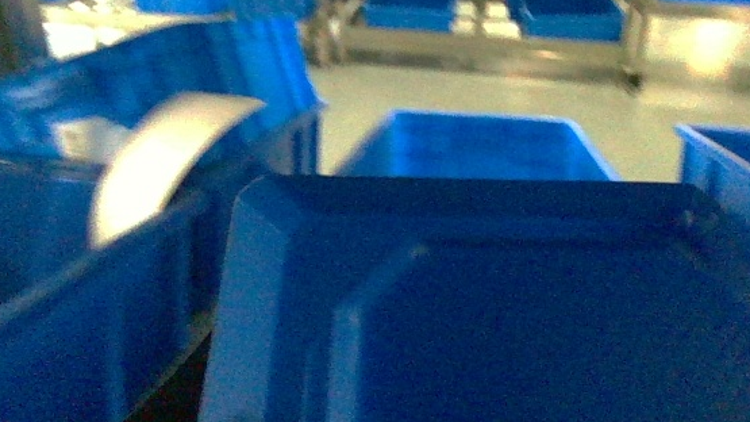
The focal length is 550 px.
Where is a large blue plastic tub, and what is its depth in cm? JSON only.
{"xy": [418, 144], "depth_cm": 95.9}
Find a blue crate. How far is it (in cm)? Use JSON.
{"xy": [45, 299], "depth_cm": 33.8}
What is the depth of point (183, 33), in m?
0.59
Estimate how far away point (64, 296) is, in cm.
35.4
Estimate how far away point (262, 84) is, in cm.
74.7
